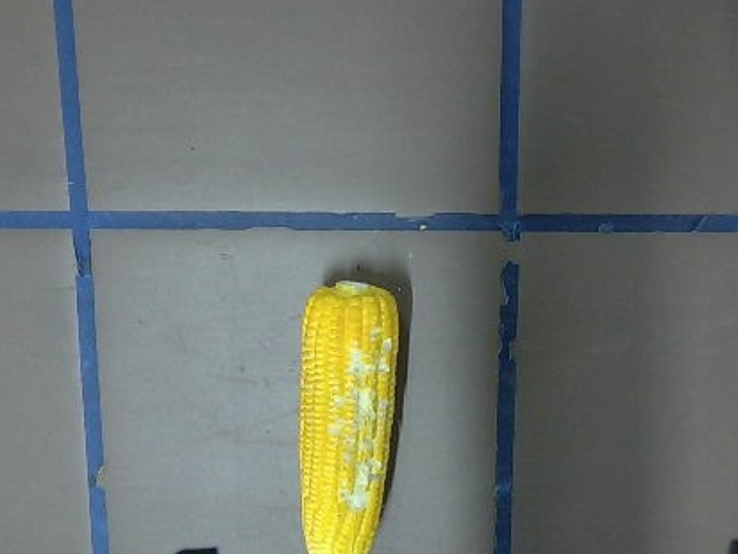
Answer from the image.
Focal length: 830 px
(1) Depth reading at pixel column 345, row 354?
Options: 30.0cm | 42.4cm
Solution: 42.4cm
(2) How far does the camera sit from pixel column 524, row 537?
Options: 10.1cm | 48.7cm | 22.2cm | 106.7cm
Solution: 48.7cm
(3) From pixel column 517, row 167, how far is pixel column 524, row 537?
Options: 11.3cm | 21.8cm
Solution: 21.8cm
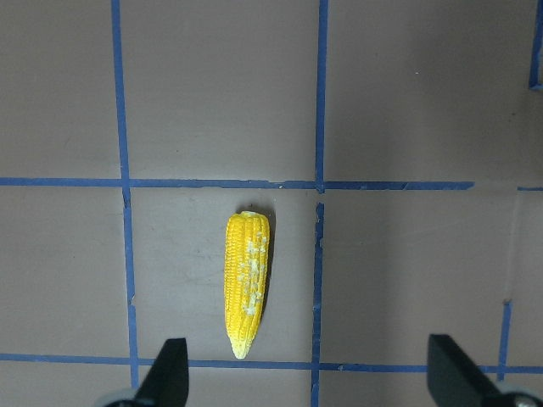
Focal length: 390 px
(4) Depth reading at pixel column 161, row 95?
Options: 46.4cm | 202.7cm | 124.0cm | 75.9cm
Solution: 46.4cm
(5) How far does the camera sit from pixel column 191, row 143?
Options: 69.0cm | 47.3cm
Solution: 47.3cm
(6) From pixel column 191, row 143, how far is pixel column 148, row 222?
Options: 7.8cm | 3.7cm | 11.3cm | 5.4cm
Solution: 11.3cm
